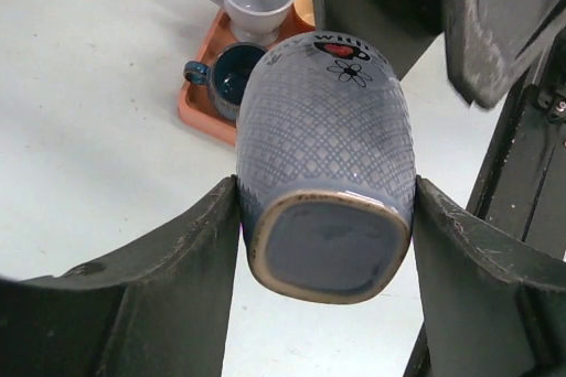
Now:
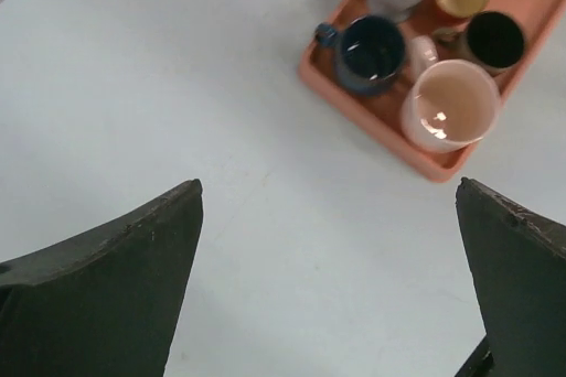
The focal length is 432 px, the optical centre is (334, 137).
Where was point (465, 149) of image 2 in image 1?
hidden
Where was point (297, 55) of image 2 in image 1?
[173, 98]
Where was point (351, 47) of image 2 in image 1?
[227, 79]
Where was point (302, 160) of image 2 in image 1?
hidden
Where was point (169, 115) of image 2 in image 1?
[44, 193]
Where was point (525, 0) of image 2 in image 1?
hidden
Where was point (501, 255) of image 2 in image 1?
on the gripper
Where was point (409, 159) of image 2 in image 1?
hidden
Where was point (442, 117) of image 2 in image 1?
hidden
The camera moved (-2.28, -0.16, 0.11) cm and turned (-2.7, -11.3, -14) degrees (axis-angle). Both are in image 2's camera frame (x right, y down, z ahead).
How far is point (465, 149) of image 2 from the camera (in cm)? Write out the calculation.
In image 1: hidden, so can't triangulate
Depth by eye ≈ 49.3 cm
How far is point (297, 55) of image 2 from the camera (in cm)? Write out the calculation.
In image 1: (173, 98)
Lens distortion: small
With the camera's turn undone = (173, 98) rotated by (2.7, 11.3, 14) degrees = (279, 54)
Disparity in x = 279 - 297 = -18 px
Pixels from centre = 279 - 334 = -55 px
Depth = (focal length · move right - pixels from centre · move ahead) / disparity = (432 · (-2.28) - (-55) · 0.11) / (-18) = (-984.96 - (-6.05)) / (-18) = -978.91 / (-18) = 54.4 cm
